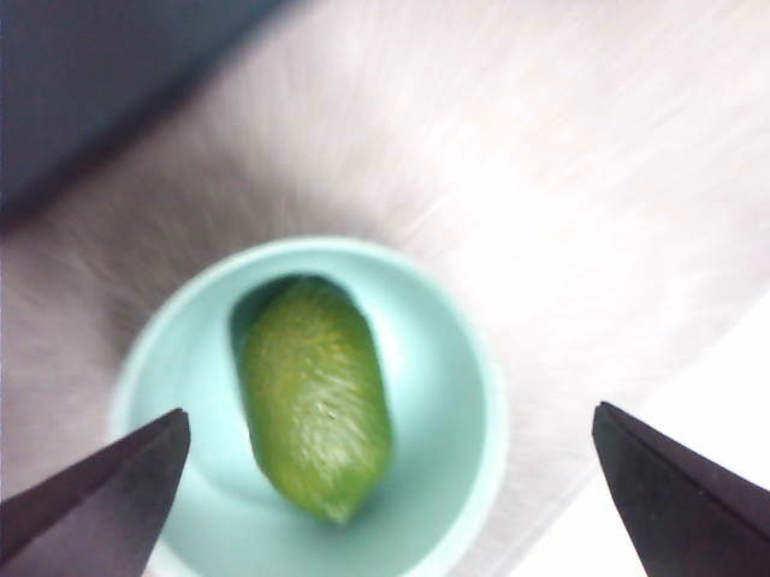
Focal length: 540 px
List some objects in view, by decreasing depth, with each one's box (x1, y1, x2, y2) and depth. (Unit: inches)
1. dark black object: [1, 0, 280, 220], 8.2 in
2. light teal bowl: [112, 237, 507, 577], 8.0 in
3. green avocado: [241, 276, 392, 524], 7.1 in

